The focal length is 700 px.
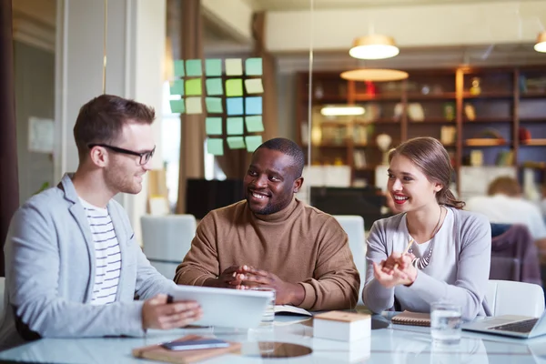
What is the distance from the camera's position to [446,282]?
2348mm

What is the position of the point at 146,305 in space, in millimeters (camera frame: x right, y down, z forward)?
(-318, 309, 1739)

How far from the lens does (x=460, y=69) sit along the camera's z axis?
4105mm

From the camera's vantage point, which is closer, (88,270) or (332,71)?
(88,270)

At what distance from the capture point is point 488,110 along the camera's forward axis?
416 centimetres

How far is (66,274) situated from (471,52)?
295 centimetres

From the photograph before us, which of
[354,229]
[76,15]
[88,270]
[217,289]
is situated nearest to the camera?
[217,289]

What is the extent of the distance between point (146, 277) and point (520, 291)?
4.16 ft

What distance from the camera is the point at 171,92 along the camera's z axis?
171 inches

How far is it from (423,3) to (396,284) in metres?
2.42

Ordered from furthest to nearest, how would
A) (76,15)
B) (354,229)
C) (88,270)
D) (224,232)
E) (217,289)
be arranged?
1. (76,15)
2. (354,229)
3. (224,232)
4. (88,270)
5. (217,289)

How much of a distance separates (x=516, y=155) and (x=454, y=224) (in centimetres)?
186

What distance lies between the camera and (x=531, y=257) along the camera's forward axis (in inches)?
156

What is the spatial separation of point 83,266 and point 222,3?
274 centimetres

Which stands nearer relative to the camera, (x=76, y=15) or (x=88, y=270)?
(x=88, y=270)

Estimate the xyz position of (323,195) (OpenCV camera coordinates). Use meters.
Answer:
(0.30, 0.08, 4.11)

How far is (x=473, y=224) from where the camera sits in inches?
94.3

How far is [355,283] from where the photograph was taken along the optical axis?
245 centimetres

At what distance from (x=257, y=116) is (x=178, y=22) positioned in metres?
0.90

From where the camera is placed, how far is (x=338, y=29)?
4.15 metres

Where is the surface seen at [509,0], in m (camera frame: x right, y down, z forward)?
(1.36, -1.04, 3.99)

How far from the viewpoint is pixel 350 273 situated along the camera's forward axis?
2.47 metres

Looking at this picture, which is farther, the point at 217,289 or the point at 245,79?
the point at 245,79
